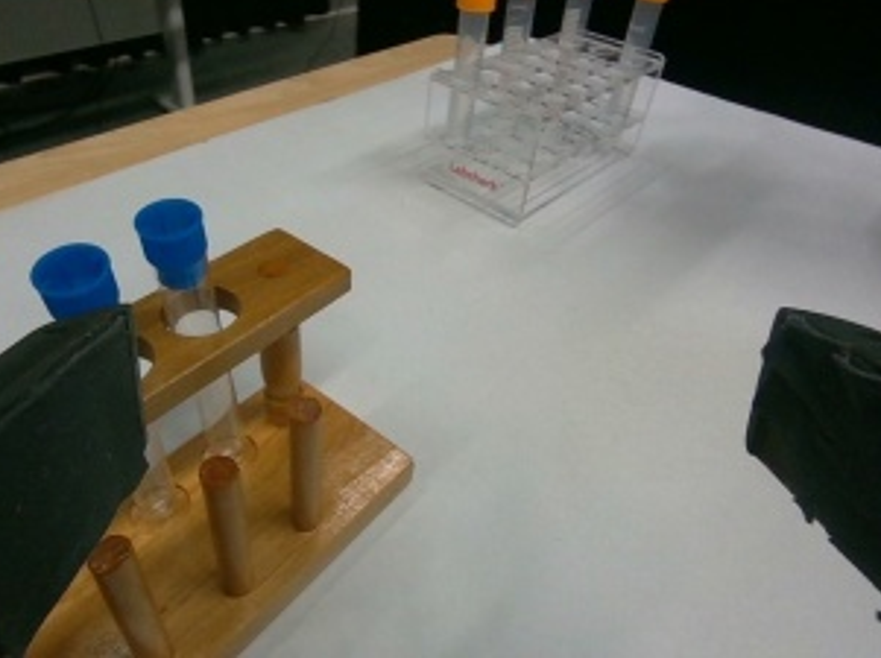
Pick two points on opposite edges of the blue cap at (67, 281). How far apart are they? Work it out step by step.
True size ≈ 1.5 cm
Endpoints: (39, 289), (110, 270)
Apparent size = sqrt((110 - 39)^2 + (289 - 270)^2) = 73 px
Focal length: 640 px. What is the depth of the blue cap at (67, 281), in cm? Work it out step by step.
Depth = focal length * true size / apparent size = 640 * 1.5 / 73 = 13.2 cm
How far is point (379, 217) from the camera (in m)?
0.389
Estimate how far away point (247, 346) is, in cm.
18.0
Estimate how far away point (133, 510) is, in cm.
21.0
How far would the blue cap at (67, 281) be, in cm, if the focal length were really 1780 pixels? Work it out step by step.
Depth = focal length * true size / apparent size = 1780 * 1.5 / 73 = 36.6 cm
